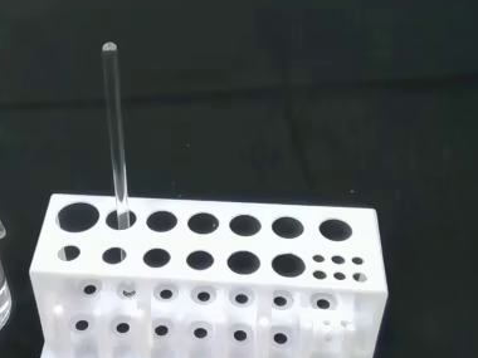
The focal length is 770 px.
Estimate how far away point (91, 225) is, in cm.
54.9
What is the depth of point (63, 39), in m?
0.848
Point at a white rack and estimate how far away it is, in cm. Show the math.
Location: (206, 305)
Edges: (32, 283), (384, 311)
Span in the image = sqrt((384 - 32)^2 + (311 - 283)^2) = 353 px
Real span ≈ 22.7 cm
Distance = focal length * real span / span in the image = 770 * 22.7 / 353 = 49.5 cm
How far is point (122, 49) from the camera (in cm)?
82.9
